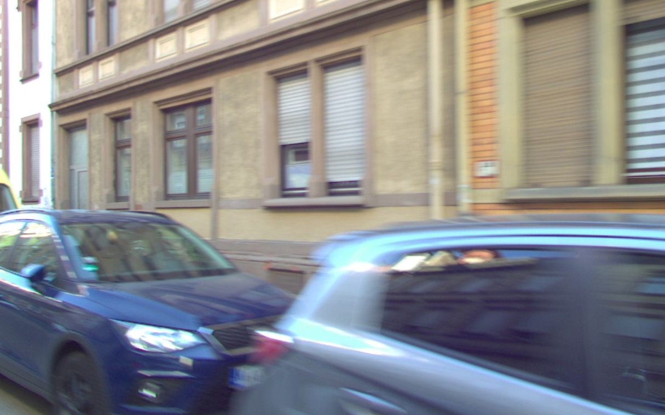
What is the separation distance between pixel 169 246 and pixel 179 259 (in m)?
0.16

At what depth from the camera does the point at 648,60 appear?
5433 millimetres

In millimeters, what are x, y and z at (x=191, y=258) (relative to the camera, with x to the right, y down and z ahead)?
(-1149, 407, 4464)

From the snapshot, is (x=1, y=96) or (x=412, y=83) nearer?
(x=412, y=83)

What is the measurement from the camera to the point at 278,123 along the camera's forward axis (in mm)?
8613

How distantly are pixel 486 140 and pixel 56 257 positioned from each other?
4.47 meters

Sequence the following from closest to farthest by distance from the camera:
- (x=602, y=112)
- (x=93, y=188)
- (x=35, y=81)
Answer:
(x=602, y=112), (x=93, y=188), (x=35, y=81)

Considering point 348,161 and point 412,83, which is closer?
point 412,83

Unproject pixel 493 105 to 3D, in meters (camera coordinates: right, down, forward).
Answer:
(1.81, -1.11, 6.12)

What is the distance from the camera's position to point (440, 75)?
6485mm

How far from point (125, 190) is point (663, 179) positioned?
10.7 meters

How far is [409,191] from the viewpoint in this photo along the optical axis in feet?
22.5

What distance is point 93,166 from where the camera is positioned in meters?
12.4

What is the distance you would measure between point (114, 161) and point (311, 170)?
5.92m

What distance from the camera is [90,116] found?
41.0ft

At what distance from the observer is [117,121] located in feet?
39.6

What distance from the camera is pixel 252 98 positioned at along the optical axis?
28.8 feet

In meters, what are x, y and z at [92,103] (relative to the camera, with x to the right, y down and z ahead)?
(-5.41, -2.29, 12.28)

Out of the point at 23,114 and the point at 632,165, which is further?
the point at 23,114

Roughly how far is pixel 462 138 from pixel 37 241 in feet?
14.4

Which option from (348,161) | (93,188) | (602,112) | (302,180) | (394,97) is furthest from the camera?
(93,188)

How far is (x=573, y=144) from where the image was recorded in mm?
5716

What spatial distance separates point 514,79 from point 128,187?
939cm
